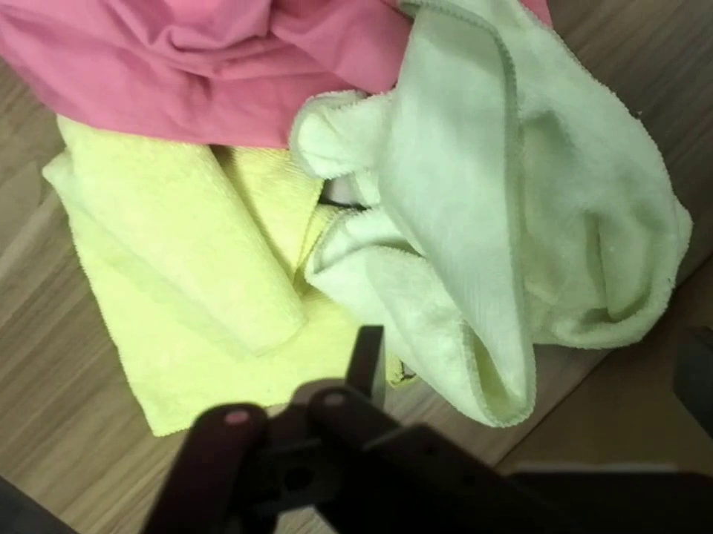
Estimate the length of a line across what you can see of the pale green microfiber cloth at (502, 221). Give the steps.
True size ≈ 17.4 cm
Edge pixels: (368, 99), (633, 341)
Apparent size = √((633 - 368)² + (341 - 99)²) = 359 px
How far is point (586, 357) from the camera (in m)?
0.317
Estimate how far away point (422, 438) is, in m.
0.095
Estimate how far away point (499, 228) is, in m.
0.240
